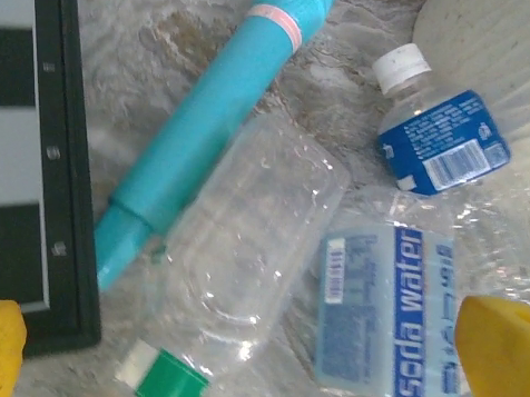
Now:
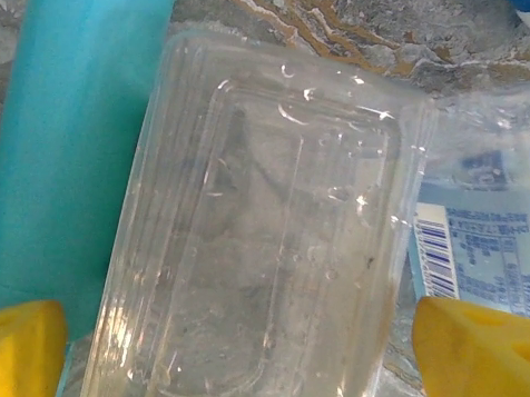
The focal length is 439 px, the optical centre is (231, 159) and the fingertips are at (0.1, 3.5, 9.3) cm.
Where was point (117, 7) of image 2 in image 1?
[236, 99]
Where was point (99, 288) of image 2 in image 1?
[179, 211]
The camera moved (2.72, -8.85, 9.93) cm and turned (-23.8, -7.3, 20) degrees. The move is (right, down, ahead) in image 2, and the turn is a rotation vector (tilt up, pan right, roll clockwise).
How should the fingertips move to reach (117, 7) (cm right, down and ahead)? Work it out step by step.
Same point in image 1: (236, 99)
Lens distortion: small
Corrected for the turn = (236, 99) rotated by (23.8, 7.3, -20) degrees = (237, -116)
Parallax in y = -116 - 7 = -123 px
Pixels from centre = -116 - 159 = -275 px
Depth = (focal length · move down - pixels from centre · move ahead) / parallax = (439 · (-8.85) - (-275) · 9.93) / (-123) = (-3885.15 - (-2730.75)) / (-123) = -1154.4 / (-123) = 9.4 cm
Right of the camera = (x - centre x) · depth / focal length = (117 - 231) · 9.4 / 439 = -2.4 cm
Down from the camera = (y - centre y) · depth / focal length = (7 - 159) · 9.4 / 439 = -3.3 cm
Offset = (right, down, depth) - fingertips = (-2.4, -3.3, 9.4) - (0.1, 3.5, 9.3) = (-2.5, -6.8, 0.1) cm
Would closing now pinch that exact spot? no
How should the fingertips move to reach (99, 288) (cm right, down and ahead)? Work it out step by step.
Same point in image 1: (179, 211)
Lens distortion: small
Corrected for the turn = (179, 211) rotated by (23.8, 7.3, -20) degrees = (223, 34)
Parallax in y = 34 - 288 = -254 px
Pixels from centre = 34 - 159 = -125 px
Depth = (focal length · move down - pixels from centre · move ahead) / parallax = (439 · (-8.85) - (-125) · 9.93) / (-254) = (-3885.15 - (-1241.25)) / (-254) = -2643.9 / (-254) = 10.4 cm
Right of the camera = (x - centre x) · depth / focal length = (99 - 231) · 10.4 / 439 = -3.1 cm
Down from the camera = (y - centre y) · depth / focal length = (288 - 159) · 10.4 / 439 = 3.1 cm
Offset = (right, down, depth) - fingertips = (-3.1, 3.1, 10.4) - (0.1, 3.5, 9.3) = (-3.2, -0.4, 1.1) cm
Would closing now pinch that exact spot? maybe
